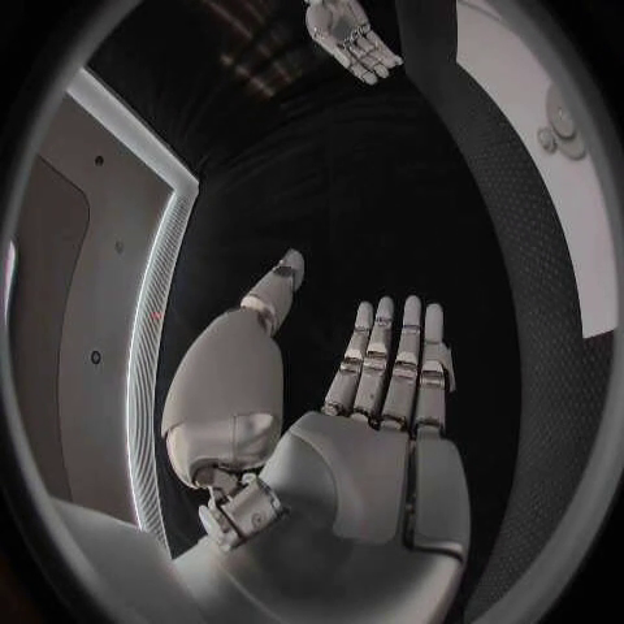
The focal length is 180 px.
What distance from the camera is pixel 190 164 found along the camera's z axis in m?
1.419
